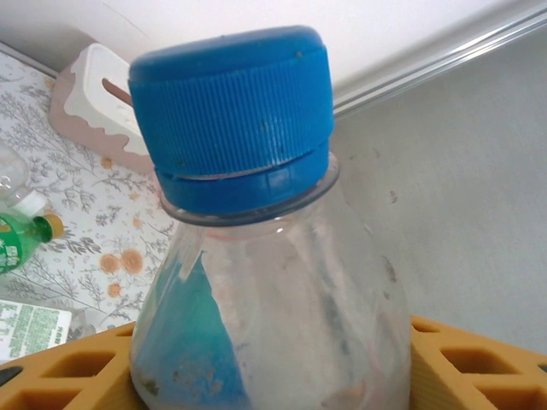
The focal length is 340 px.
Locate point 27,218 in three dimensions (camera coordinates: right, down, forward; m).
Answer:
(-0.264, 0.014, 0.363)

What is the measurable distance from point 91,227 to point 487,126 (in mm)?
723

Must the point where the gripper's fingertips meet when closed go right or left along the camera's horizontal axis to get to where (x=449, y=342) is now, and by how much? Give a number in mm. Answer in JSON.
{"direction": "right", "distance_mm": 36}

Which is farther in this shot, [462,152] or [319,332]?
[462,152]

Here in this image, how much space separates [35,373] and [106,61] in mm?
525

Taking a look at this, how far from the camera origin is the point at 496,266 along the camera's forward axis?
0.598 m

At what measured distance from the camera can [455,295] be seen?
24.36 inches

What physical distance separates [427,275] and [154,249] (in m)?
0.511

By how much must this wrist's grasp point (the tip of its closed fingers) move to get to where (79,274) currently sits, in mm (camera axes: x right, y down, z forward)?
(-252, 56, 344)

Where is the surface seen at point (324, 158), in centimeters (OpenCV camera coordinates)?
(1.1, -0.9, 6.8)

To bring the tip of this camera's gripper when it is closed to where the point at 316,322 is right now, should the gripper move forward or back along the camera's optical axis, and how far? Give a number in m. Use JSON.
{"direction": "back", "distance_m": 0.033}

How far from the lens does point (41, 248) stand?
1.334 ft

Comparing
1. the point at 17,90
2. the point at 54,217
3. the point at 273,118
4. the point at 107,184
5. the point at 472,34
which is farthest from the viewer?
the point at 472,34

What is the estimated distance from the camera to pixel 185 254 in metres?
0.068

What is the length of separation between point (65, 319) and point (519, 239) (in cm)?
70.6

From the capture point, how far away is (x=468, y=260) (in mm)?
621

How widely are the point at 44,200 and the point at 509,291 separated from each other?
72.3 centimetres

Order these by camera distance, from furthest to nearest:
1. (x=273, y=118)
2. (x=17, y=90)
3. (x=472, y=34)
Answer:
(x=472, y=34) > (x=17, y=90) > (x=273, y=118)

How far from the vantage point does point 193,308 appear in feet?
0.205

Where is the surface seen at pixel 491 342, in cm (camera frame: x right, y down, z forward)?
(4.7, 2.9, 7.1)

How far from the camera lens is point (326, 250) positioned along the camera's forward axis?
66 mm

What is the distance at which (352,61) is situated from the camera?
0.699 meters

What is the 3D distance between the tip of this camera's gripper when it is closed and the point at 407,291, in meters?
0.641

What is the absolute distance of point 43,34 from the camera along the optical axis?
1.609ft

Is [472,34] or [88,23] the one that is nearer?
[88,23]

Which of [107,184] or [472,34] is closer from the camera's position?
[107,184]

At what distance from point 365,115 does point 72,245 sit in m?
0.635
